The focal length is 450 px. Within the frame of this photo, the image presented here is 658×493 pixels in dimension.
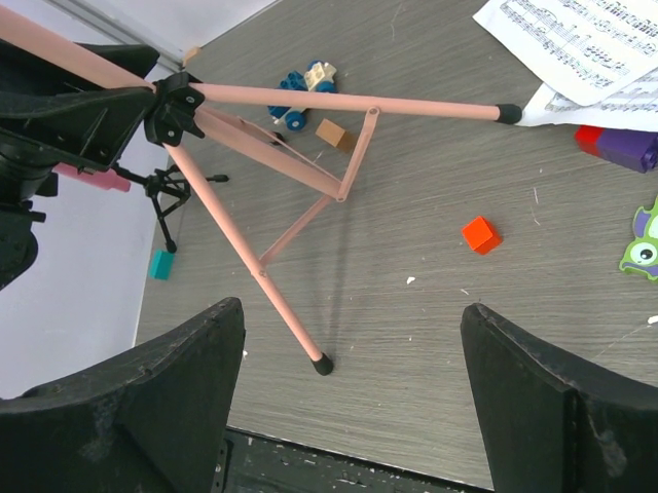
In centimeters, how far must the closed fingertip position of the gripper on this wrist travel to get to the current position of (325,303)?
41.2

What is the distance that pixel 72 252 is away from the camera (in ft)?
2.825

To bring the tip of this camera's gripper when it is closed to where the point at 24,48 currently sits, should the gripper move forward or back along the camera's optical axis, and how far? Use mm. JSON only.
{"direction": "forward", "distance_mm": 152}

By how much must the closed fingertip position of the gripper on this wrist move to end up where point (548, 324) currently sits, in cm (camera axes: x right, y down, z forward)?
(18.5, 4.8, 22.7)

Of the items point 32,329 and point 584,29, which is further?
point 32,329

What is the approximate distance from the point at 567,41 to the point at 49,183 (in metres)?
0.522

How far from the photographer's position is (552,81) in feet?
1.369

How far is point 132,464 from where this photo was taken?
77 mm

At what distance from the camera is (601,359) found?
13.49 inches

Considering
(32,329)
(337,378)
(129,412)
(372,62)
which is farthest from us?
(32,329)

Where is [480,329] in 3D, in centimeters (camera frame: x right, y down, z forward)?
(4.2, 2.3, 12.1)

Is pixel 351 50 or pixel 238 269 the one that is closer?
pixel 351 50

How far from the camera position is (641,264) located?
32.4 cm

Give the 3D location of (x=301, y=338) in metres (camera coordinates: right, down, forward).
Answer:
(-0.029, 0.101, 0.491)

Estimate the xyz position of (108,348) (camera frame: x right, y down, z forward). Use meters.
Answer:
(-0.428, 0.200, 0.892)

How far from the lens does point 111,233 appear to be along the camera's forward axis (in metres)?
0.917

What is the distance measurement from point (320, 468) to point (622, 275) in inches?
14.67

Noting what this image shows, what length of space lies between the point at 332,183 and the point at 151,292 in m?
0.501

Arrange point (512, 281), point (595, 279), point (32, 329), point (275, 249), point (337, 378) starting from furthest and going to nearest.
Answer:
point (32, 329) > point (337, 378) > point (275, 249) > point (512, 281) > point (595, 279)

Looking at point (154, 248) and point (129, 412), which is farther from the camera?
point (154, 248)

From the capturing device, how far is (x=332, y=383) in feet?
1.706

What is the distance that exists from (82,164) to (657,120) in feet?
1.392

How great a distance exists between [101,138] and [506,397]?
349 mm

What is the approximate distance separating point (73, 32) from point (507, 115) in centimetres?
86.9

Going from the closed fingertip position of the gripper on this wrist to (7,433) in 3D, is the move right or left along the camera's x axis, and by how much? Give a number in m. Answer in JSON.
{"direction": "left", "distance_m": 0.044}

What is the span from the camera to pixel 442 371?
432mm

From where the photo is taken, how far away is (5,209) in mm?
406
